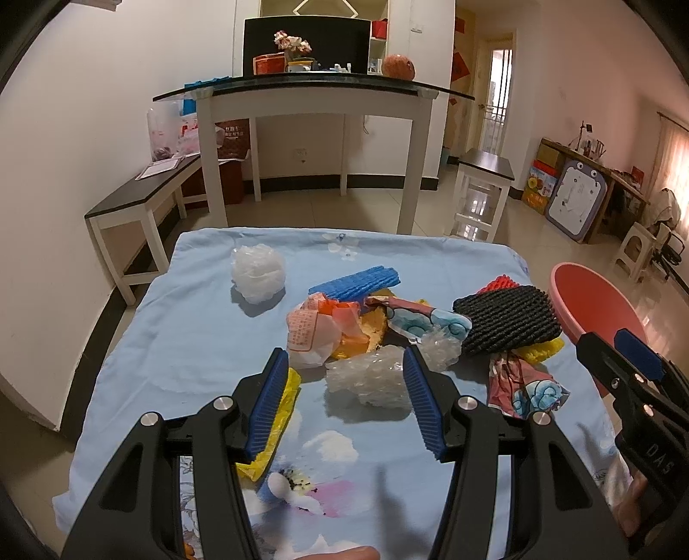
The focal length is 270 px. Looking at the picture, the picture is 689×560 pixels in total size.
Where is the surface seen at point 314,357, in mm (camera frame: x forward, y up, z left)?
(204, -59, 24)

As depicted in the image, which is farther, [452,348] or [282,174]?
[282,174]

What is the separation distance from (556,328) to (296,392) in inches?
8.95

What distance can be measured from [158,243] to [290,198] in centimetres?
109.8

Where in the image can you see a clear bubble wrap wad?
(370, 379)

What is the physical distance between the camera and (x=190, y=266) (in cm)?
31.2

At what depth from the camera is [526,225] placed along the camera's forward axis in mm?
1762

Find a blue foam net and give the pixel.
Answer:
[358,280]

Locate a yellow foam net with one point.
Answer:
[282,414]

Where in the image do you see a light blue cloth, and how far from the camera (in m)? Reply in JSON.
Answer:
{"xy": [181, 345], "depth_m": 0.225}

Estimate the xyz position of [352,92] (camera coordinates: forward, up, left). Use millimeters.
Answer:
(557, 495, -18)

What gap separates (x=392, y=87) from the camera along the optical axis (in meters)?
0.545

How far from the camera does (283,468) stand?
14.8 cm

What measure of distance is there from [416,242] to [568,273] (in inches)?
10.84

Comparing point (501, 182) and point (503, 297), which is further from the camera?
point (501, 182)

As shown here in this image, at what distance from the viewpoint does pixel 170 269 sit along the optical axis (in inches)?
11.96

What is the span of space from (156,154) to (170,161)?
214mm

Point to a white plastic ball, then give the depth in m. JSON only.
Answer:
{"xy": [259, 274], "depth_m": 0.262}

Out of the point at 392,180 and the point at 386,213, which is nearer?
the point at 386,213

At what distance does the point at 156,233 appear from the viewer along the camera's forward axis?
2.415 feet

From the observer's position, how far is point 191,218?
58.66 inches

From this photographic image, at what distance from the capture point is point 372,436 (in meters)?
0.173
